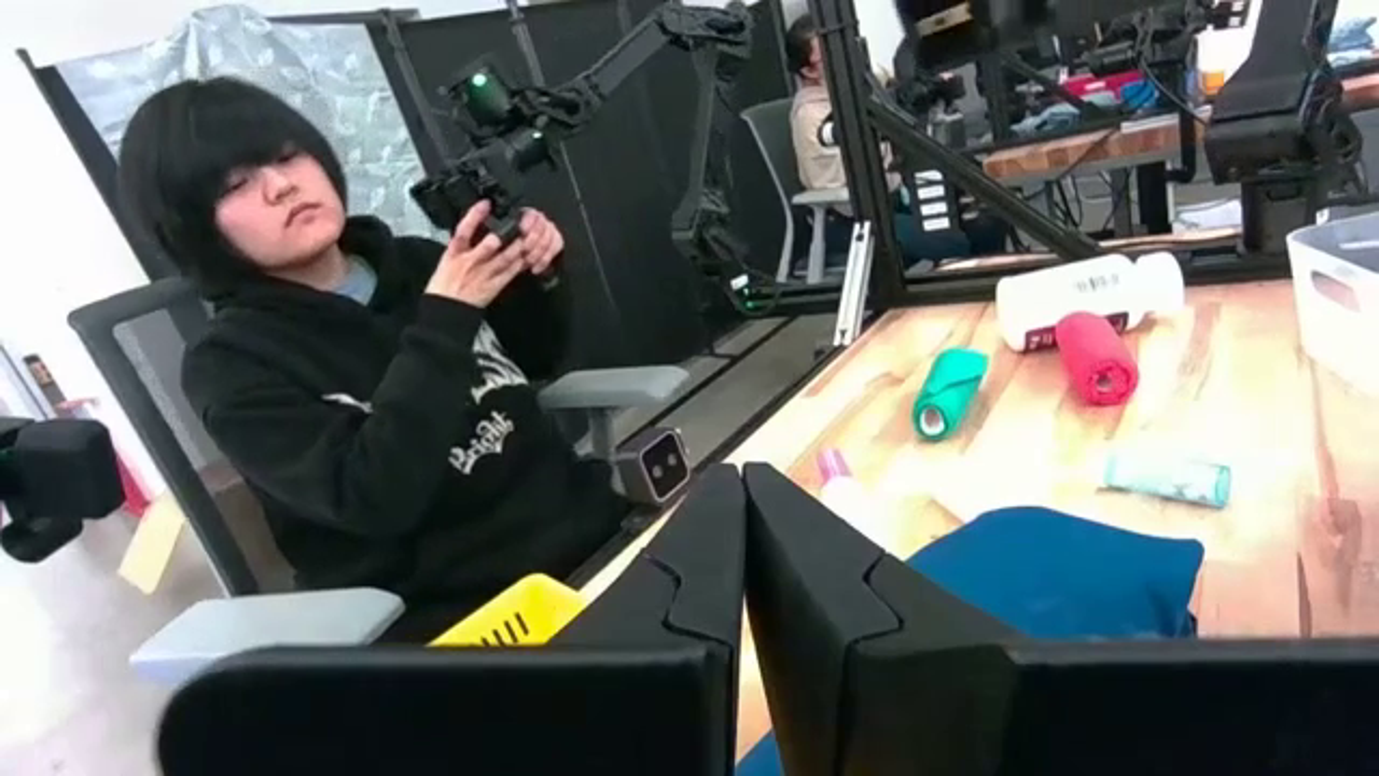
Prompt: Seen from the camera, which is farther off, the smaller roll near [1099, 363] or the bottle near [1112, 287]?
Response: bottle

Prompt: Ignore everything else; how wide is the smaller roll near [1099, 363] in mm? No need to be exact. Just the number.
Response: 44

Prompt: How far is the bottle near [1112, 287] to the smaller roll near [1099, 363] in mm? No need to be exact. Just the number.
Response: 117

